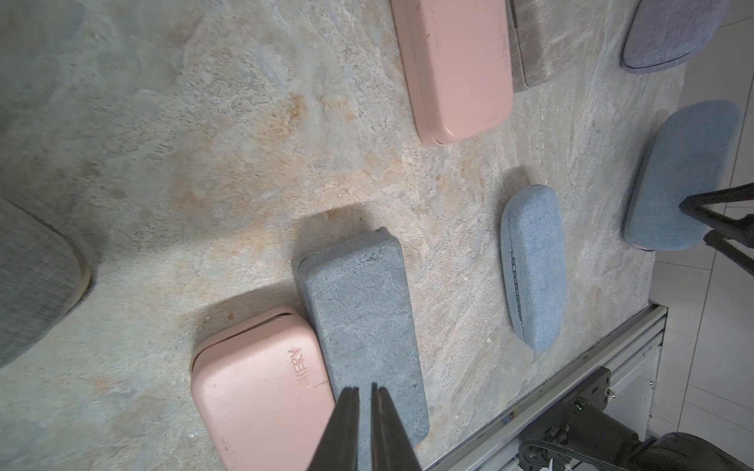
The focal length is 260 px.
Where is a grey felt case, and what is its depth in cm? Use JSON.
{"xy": [352, 280], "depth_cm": 15.4}
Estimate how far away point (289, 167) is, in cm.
15.8
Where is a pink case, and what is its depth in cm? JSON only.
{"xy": [260, 385], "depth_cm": 14.5}
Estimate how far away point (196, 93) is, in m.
0.132
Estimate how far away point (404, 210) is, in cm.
19.9
